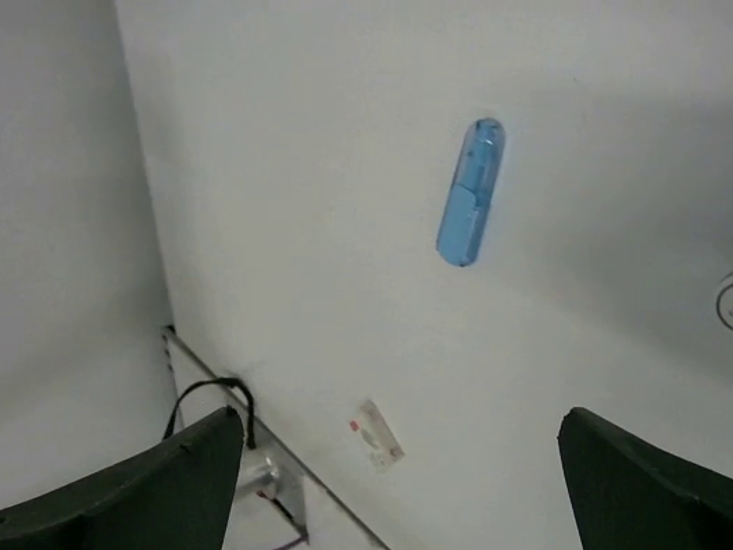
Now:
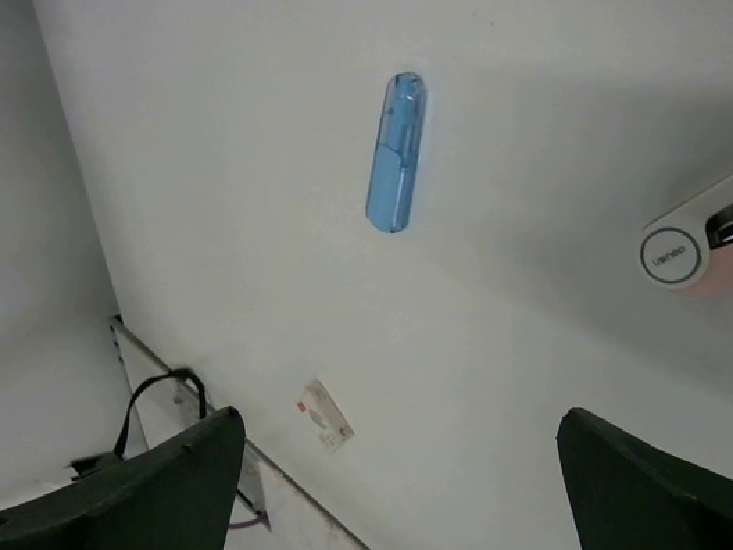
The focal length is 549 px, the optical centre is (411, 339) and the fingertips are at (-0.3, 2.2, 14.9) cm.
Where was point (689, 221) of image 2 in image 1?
out of view
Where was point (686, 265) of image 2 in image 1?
out of view
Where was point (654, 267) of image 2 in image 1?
[729, 317]
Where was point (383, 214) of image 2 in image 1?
[454, 249]
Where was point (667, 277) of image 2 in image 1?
out of view
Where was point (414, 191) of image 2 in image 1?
[486, 227]
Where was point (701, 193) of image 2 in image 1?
out of view
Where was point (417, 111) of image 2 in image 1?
[494, 155]
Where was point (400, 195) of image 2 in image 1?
[472, 231]
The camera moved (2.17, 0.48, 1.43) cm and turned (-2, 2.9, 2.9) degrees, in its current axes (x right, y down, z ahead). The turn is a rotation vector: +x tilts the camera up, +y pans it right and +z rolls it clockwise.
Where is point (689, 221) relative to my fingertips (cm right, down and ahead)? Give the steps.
Match in image 1: out of view, so can't triangulate
Estimated depth ≈ 18.5 cm
Right of the camera = (x − centre x) × depth / focal length = (689 − 411) × 18.5 / 549 = 9.4 cm
Down from the camera = (y − centre y) × depth / focal length = (221 − 339) × 18.5 / 549 = -4.0 cm
From the fingertips = (right, down, depth) − fingertips = (9.4, -4.0, 18.5) − (-0.3, 2.2, 14.9) = (9.7, -6.2, 3.6) cm
Is that point where the fingertips would close? no
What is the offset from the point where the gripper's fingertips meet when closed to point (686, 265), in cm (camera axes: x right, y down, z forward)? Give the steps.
Match in image 1: out of view, so can't triangulate
Estimated depth ≈ 19.1 cm
Right of the camera = (x − centre x) × depth / focal length = (686 − 411) × 19.1 / 549 = 9.6 cm
Down from the camera = (y − centre y) × depth / focal length = (265 − 339) × 19.1 / 549 = -2.6 cm
From the fingertips = (right, down, depth) − fingertips = (9.6, -2.6, 19.1) − (-0.3, 2.2, 14.9) = (9.9, -4.8, 4.2) cm
Is that point where the fingertips would close? no
